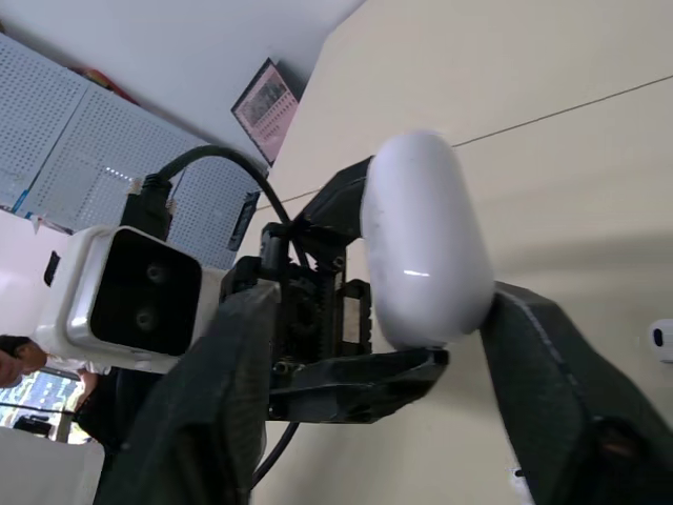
Tell me how far into the scene the spot at pixel 11,35 sits, measured from the camera. No need to be exact. Write numbers in words. Answer: One thousand one hundred ninety-two millimetres.
Tell me how far into the scene the spot at pixel 60,306 sits, measured from the camera. No need to be exact. Write numbers in words. Answer: One hundred twenty-nine millimetres.
Tell me how far into the scene the spot at pixel 108,176 sits, measured from the camera. No need to be exact. Write numbers in words. Answer: One thousand two hundred fifty-one millimetres.
Tell me how far into the scene the spot at pixel 36,78 sits, measured from the camera. No need to be exact. Write numbers in words. Answer: One thousand one hundred sixty-four millimetres.
Tell me how far into the scene the spot at pixel 129,213 sits, measured from the camera. No need to be exact. Write numbers in words. Answer: One hundred sixty-eight millimetres.
Tell me how far into the scene the spot at pixel 122,122 sits, measured from the camera. No need to be exact. Write numbers in words. Answer: One thousand two hundred sixty-one millimetres.
Any idea how far the spot at pixel 60,306 is from the spot at pixel 11,35? No need to be exact. Write numbers in words. Answer: One thousand five hundred twenty-nine millimetres.
What's the distance to the spot at pixel 113,77 from the camera position? No need to be exact. Write numbers in words. Answer: One thousand two hundred twenty-one millimetres.
